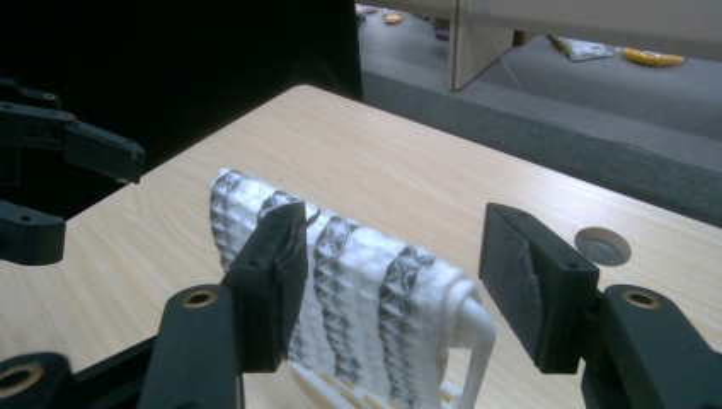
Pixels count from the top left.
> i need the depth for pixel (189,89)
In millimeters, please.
1181
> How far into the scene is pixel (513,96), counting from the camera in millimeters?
1654
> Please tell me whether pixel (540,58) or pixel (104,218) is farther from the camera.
pixel (540,58)
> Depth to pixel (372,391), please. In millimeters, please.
213
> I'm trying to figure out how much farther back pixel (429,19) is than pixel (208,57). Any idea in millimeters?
1181
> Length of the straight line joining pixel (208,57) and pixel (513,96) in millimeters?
1265
